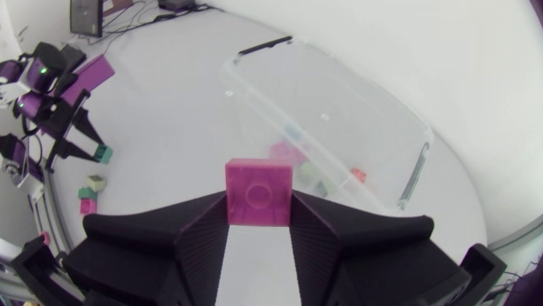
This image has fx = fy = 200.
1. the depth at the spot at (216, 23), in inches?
26.4 in
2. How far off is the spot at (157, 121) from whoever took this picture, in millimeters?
392 mm
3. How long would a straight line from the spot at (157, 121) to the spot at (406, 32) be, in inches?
26.9 in
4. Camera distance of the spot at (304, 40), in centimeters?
31.3 cm
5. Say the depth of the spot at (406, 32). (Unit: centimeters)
39.1 cm
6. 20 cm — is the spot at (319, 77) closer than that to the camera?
nope
